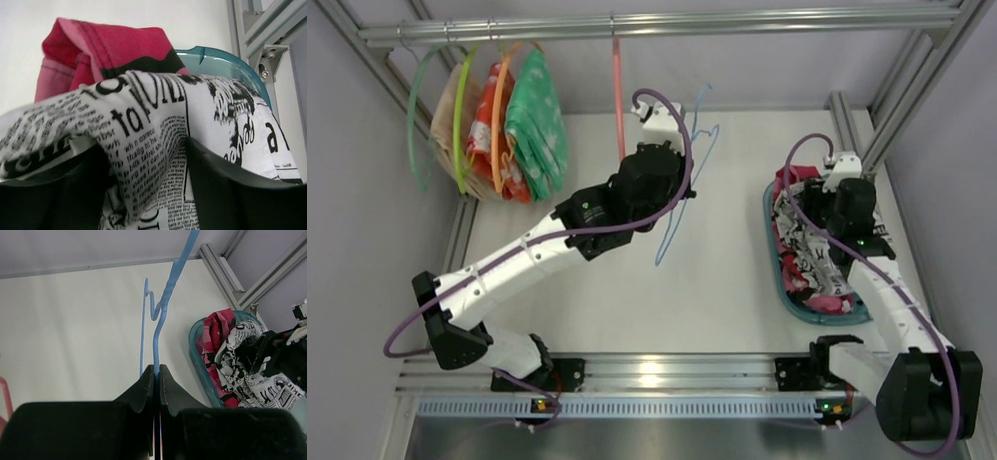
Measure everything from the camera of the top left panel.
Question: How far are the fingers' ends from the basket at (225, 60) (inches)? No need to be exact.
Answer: 6 in

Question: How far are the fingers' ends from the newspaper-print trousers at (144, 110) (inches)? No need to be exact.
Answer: 2 in

